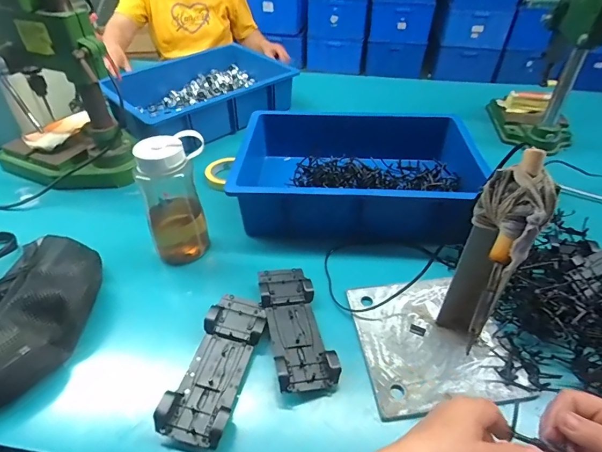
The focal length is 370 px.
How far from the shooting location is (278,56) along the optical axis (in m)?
1.382

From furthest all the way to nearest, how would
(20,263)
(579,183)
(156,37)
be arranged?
(156,37)
(579,183)
(20,263)

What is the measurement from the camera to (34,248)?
0.572 meters

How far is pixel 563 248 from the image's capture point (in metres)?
0.634

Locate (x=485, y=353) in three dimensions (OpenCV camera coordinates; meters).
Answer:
(0.246, 0.170, 0.499)

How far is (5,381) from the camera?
1.454ft

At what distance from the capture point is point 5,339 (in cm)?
45.0

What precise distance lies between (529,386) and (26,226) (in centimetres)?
89.5

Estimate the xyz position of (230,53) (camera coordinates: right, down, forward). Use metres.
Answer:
(-0.212, -0.521, 1.134)

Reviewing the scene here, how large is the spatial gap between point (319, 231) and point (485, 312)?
30.8 centimetres

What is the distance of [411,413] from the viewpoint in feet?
1.452

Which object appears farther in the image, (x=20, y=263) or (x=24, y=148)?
(x=24, y=148)

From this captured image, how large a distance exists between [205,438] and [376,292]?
0.306m

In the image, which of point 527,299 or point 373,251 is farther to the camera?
point 373,251

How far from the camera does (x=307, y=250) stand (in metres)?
0.672

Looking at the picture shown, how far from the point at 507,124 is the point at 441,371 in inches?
30.80

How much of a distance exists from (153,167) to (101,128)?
1.067 ft

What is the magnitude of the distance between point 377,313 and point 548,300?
0.228 m

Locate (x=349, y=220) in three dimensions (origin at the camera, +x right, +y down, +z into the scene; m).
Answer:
(0.082, -0.009, 0.629)

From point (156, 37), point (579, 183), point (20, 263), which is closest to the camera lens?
point (20, 263)

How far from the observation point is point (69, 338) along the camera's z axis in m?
0.492

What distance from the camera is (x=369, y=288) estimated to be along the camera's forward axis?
23.05 inches
